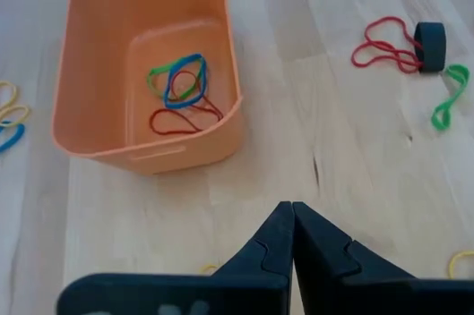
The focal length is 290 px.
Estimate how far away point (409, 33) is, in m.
0.292
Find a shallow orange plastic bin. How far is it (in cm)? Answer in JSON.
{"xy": [130, 36], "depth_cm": 32.8}
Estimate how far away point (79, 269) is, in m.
0.252
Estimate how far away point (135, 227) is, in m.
0.259
